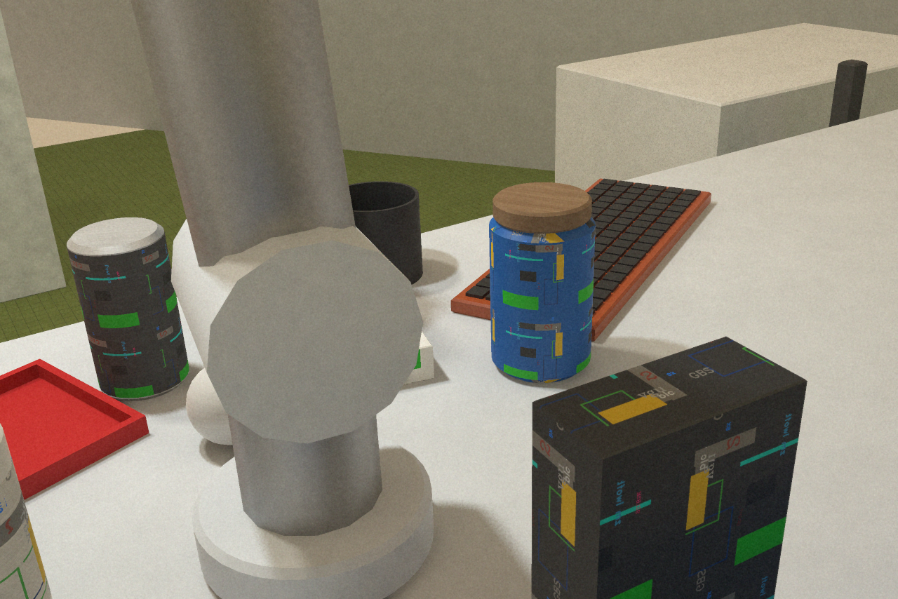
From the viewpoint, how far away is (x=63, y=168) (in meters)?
4.42

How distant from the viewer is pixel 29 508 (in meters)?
0.56

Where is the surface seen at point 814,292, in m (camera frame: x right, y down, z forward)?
(0.318, -0.006, 0.794)

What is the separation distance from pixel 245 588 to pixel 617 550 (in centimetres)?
22.3

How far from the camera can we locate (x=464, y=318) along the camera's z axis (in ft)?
2.54

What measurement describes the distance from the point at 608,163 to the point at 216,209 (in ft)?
4.99

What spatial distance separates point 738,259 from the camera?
0.87m

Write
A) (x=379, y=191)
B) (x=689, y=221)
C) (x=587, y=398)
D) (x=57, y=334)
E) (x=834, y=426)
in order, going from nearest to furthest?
(x=587, y=398) < (x=834, y=426) < (x=57, y=334) < (x=379, y=191) < (x=689, y=221)

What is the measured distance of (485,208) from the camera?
369.0 cm

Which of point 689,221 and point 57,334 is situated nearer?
point 57,334

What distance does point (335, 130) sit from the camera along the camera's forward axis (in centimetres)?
41.5

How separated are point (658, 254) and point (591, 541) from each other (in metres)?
0.57

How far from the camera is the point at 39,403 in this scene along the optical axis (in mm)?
666

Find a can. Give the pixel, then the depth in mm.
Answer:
[129, 307], 636 mm

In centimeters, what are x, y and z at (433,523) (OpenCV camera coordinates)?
(-0.9, 12.8, 52.0)

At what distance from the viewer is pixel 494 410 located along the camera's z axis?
2.104ft

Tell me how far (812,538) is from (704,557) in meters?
0.20
